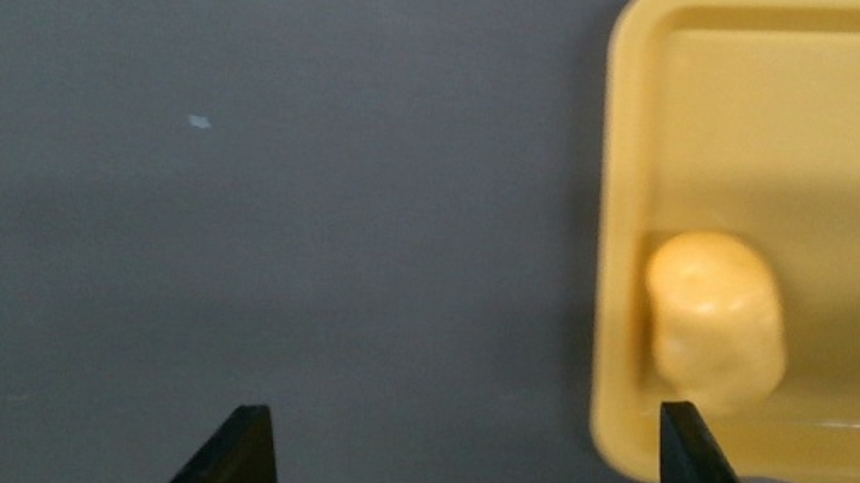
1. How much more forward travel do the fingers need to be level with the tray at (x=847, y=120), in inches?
6.7 in.
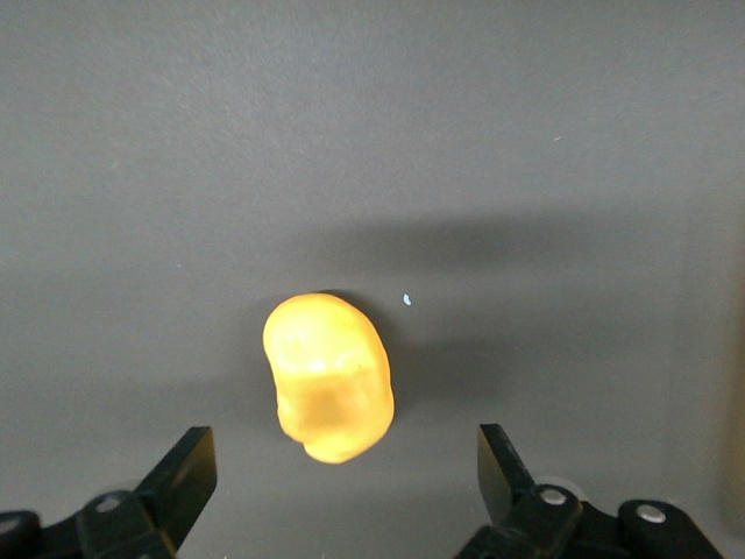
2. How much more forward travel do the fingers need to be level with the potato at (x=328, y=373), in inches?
2.3 in.
